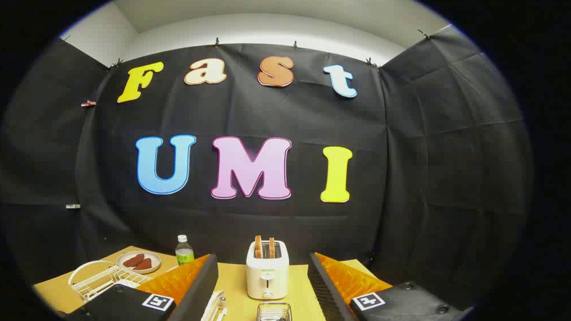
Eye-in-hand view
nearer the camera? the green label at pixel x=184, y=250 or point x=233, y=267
green label at pixel x=184, y=250
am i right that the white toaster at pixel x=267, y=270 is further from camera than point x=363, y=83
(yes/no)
no
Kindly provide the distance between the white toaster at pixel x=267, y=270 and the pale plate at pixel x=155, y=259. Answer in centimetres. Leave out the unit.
52
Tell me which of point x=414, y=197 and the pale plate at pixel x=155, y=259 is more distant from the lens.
point x=414, y=197
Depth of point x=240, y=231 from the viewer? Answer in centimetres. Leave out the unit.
75
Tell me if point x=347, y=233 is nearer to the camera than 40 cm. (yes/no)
no
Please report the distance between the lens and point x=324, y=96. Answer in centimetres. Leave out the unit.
94
